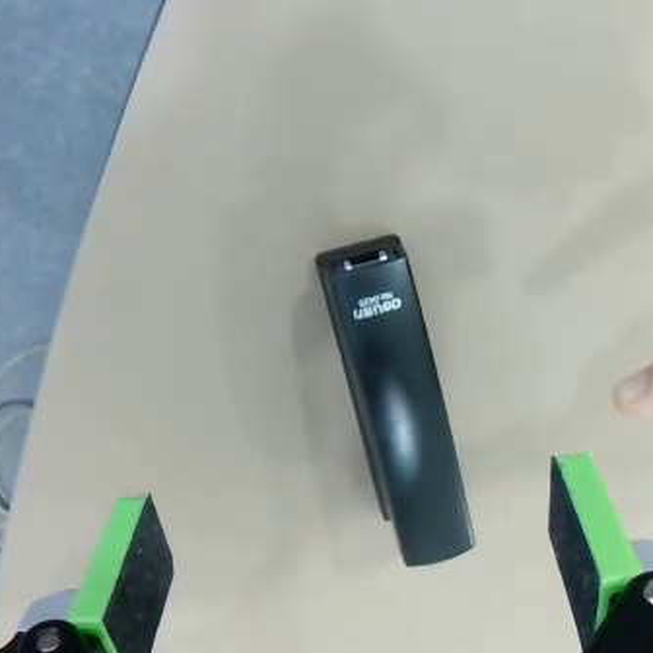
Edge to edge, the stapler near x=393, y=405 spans 1 inch.
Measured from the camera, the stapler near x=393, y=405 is 9 inches away.
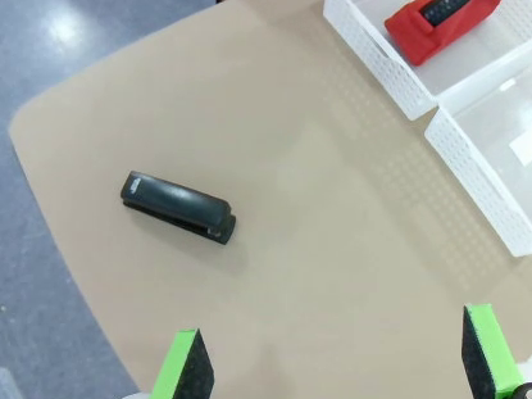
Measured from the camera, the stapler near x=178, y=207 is 17 inches away.
